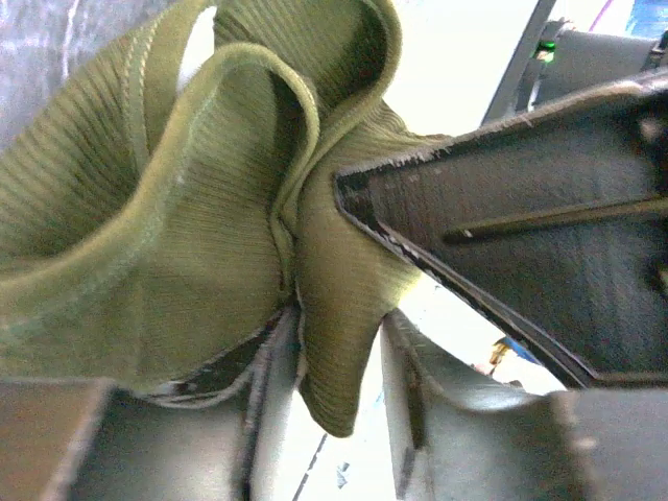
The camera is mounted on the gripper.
Depth of the spot at x=397, y=205 from the viewer? Measure in millimetres. Leave out the unit. -> 108
Depth of the spot at x=434, y=377 from the viewer? Measure in millimetres. Leave out the unit. -> 75
Depth of the spot at x=272, y=58 from the viewer? Measure in millimetres. Leave out the unit. -> 96
Depth of the spot at x=99, y=374 from the viewer? Measure in millimetres. Leave out the unit. -> 93
